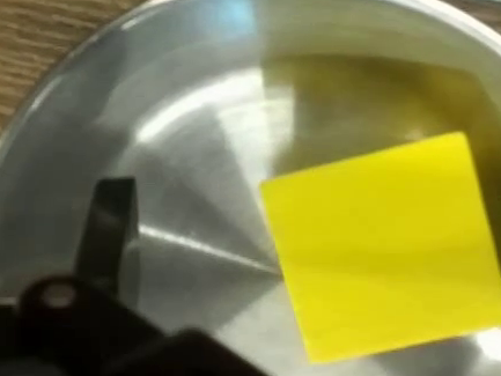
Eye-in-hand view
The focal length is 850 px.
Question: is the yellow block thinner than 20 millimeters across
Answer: no

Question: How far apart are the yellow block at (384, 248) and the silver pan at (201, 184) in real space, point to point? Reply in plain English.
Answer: My estimate is 44 millimeters.

